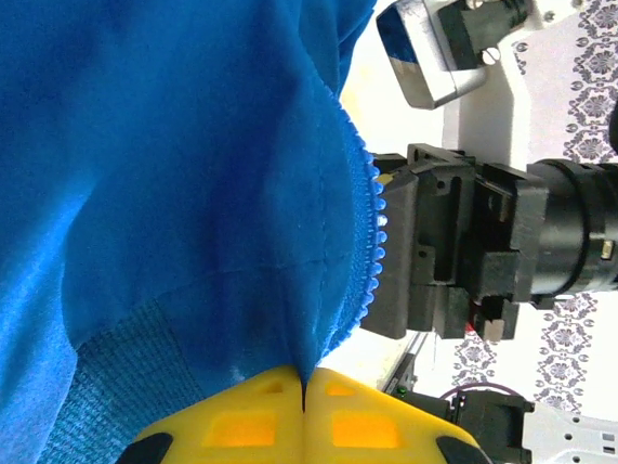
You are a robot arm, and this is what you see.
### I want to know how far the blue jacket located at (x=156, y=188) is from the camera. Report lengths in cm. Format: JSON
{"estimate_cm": 12.0}

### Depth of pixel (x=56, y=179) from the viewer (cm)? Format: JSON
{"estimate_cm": 10.1}

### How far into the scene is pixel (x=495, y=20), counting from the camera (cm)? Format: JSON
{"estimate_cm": 15.1}

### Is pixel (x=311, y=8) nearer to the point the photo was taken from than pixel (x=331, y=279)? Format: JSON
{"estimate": false}

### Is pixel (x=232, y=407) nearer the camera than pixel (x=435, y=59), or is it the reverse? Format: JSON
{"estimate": "pixel (x=232, y=407)"}

